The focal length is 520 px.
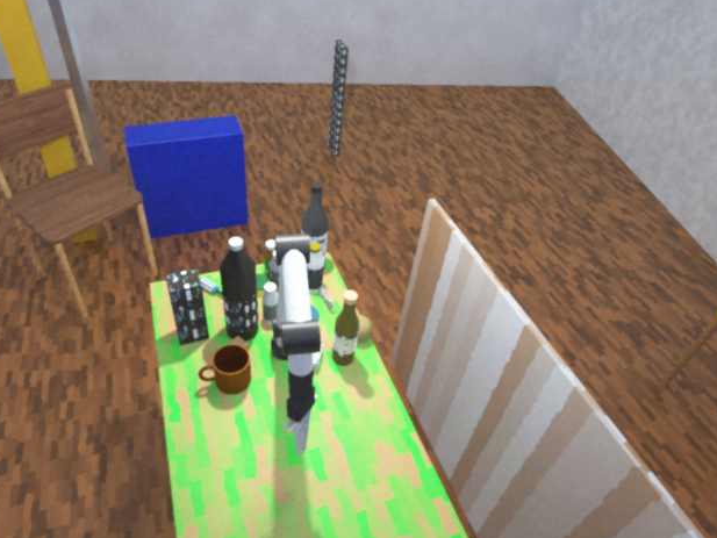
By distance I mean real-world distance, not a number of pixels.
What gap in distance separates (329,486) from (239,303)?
0.465 m

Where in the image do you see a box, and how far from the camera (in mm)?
(187, 306), 1238 mm

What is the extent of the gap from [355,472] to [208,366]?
1.343 feet

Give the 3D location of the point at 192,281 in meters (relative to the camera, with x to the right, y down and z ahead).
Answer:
(-0.400, 0.031, 1.217)

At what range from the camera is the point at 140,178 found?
2.405 metres

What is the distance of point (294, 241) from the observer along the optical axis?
3.070ft

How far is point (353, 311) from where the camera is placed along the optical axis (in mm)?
1221

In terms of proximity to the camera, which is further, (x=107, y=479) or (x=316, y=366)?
(x=107, y=479)

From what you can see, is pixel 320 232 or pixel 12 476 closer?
pixel 320 232

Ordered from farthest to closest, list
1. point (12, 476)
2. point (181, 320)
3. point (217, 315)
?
point (12, 476), point (217, 315), point (181, 320)

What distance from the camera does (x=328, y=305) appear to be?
146.2cm

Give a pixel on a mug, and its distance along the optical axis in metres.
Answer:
(230, 363), 1.286 metres

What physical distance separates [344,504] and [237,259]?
578 millimetres

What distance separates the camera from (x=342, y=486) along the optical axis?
110.6 centimetres

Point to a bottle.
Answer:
(270, 302)

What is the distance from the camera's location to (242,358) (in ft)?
4.166

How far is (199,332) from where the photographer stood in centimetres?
131.7

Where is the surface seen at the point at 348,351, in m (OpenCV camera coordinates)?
(-0.027, 0.206, 1.294)

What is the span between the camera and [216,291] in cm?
145.4

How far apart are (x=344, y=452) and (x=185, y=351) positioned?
1.585ft
